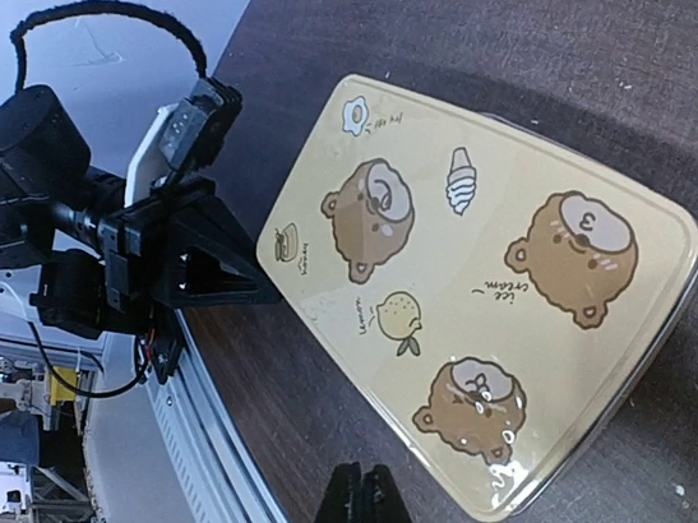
[INFO] camera-to-point at (103, 445) distance: 0.64 m
[INFO] range to the point at (189, 313): 0.43 m
[INFO] nearer to lens (the point at (47, 495) / the point at (305, 417)): the point at (305, 417)
[INFO] which farther the point at (498, 124) vs the point at (255, 109): the point at (255, 109)
[INFO] the point at (189, 313)–the point at (305, 417) distance: 0.22 m
[INFO] 3D distance between the point at (236, 46) and the point at (103, 445): 0.68 m
[INFO] the point at (236, 46) camera range: 0.49 m
